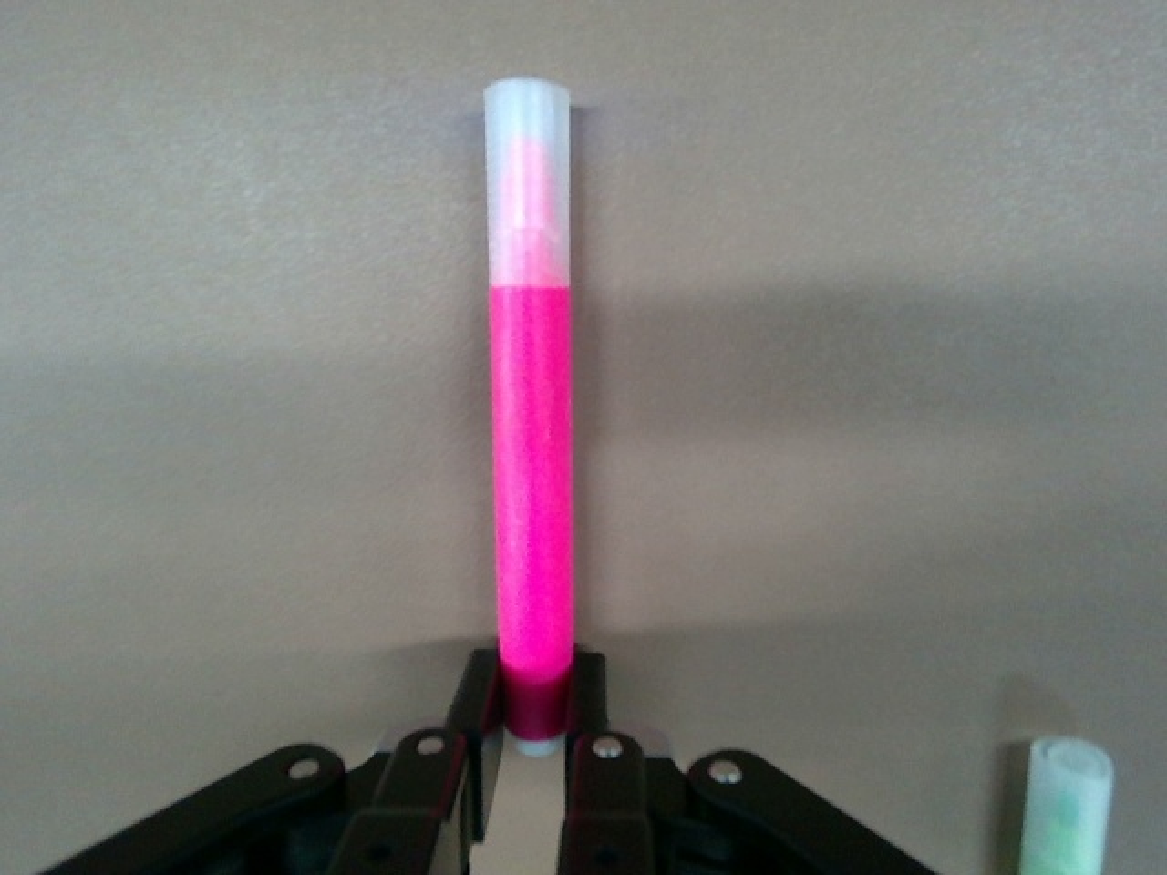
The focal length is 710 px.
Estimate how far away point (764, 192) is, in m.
0.14
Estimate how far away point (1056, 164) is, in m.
0.13
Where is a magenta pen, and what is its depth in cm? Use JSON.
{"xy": [529, 126], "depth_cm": 12.4}
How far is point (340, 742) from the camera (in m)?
0.17
